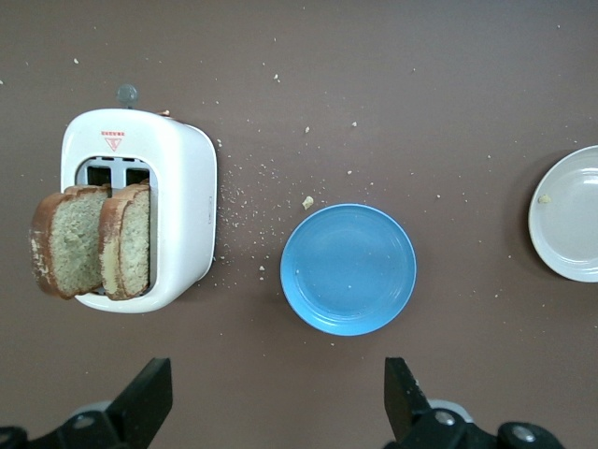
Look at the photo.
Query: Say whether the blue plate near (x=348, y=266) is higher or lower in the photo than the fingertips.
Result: higher
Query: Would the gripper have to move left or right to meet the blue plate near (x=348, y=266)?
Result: right
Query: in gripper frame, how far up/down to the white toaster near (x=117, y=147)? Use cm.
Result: 12.7 centimetres up
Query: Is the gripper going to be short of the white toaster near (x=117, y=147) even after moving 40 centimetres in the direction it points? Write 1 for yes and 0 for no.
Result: 0
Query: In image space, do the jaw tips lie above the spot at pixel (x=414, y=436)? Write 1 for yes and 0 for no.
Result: 1
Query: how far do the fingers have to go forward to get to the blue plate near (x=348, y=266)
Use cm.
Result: about 37.8 centimetres
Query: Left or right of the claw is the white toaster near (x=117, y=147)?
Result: left
